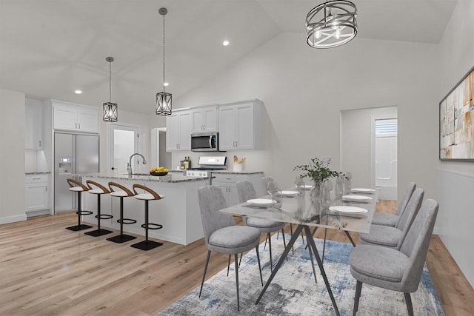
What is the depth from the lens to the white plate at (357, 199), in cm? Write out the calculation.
Opposite edges: (342, 197), (372, 199)
True size across the line of sight ≈ 28.2 cm
Size in the image = √((372 − 342)² + (199 − 197)²) = 30 px
Focal length ≈ 270 px
Depth = focal length × true size / size in the image = 270 × 28.2 / 30 = 253.8 cm
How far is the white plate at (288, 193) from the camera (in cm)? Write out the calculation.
Opposite edges: (280, 193), (298, 193)
True size across the line of sight ≈ 18.3 cm
Size in the image = 298 − 280 = 18 px
Depth = focal length × true size / size in the image = 270 × 18.3 / 18 = 274.5 cm
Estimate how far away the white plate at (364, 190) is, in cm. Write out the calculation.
Opposite edges: (350, 190), (375, 191)
True size across the line of sight ≈ 29.1 cm
Size in the image = √((375 − 350)² + (191 − 190)²) = 25 px
Depth = focal length × true size / size in the image = 270 × 29.1 / 25 = 314.3 cm
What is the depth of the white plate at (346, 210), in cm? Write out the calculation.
Opposite edges: (329, 209), (367, 210)
True size across the line of sight ≈ 28.0 cm
Size in the image = √((367 − 329)² + (210 − 209)²) = 38 px
Depth = focal length × true size / size in the image = 270 × 28.0 / 38 = 198.9 cm
